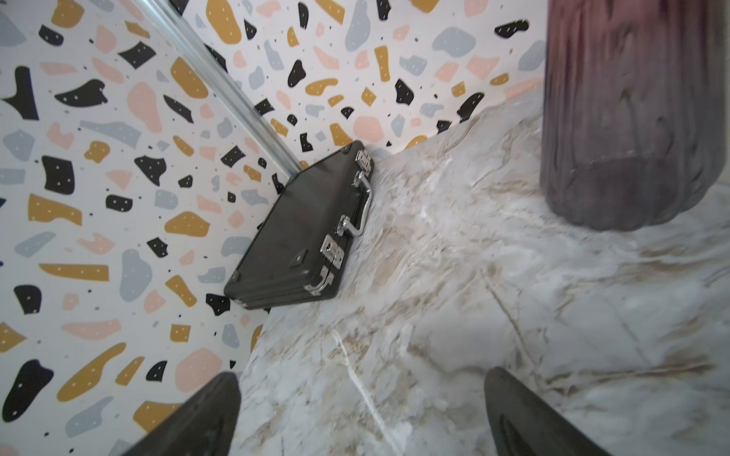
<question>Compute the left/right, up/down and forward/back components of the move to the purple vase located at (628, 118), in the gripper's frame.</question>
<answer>right 6.4 inches, up 3.1 inches, forward 4.2 inches</answer>
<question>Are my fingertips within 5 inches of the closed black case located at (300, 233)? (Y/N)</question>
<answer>N</answer>
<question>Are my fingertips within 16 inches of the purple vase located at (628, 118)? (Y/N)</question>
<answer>Y</answer>
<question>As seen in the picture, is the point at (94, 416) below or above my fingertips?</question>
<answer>below</answer>
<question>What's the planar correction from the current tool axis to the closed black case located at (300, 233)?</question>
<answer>left 3.6 inches, down 3.2 inches</answer>
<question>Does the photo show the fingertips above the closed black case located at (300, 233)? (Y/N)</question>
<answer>N</answer>
